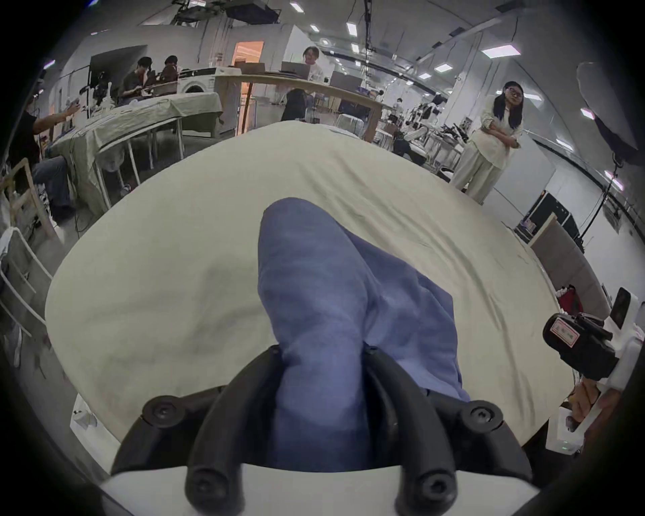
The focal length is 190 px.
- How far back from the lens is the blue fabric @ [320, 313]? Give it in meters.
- 0.091 meters.
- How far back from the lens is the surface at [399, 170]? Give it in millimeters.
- 642 millimeters.
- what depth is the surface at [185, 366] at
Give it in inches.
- 4.4 inches.
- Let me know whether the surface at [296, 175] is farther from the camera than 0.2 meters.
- Yep.
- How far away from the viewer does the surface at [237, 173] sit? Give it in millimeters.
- 319 millimeters.
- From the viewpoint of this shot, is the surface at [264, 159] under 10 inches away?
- Nope.
